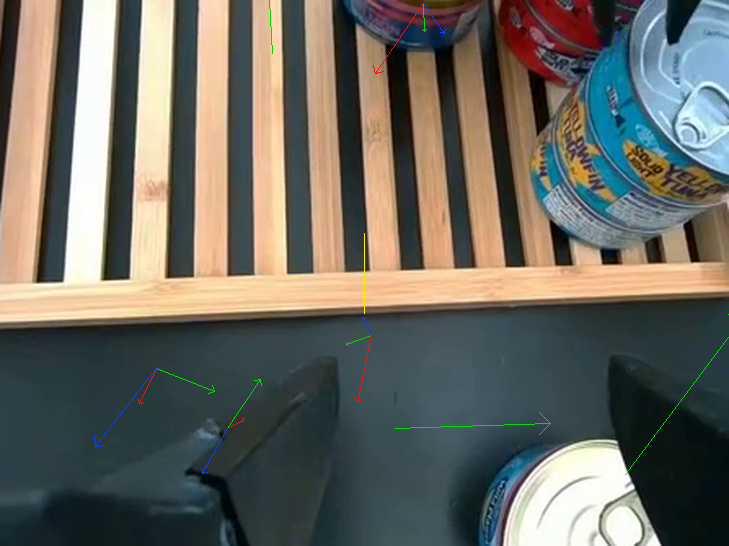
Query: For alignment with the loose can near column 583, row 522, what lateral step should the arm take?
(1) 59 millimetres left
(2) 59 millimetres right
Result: (2)
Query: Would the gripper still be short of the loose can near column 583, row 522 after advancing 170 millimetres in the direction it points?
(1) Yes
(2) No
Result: (2)
